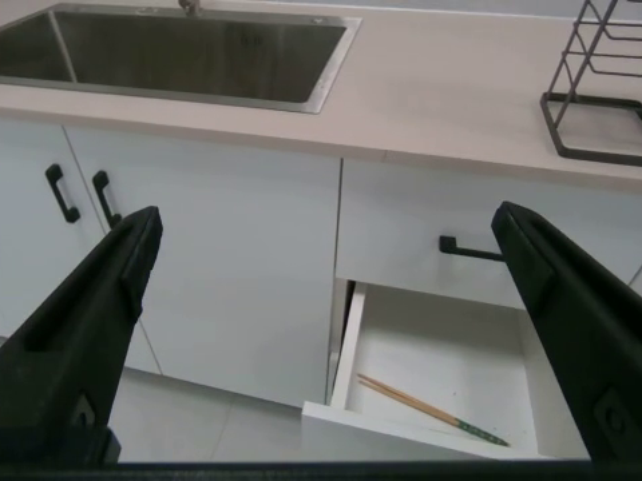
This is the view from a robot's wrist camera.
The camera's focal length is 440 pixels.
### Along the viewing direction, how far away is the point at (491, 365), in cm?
Estimated at 77.0 cm.

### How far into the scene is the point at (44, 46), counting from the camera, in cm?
Its depth is about 90.9 cm.

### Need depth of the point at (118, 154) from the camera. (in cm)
Looks like 59.4 cm.

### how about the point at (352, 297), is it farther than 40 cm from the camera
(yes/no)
yes

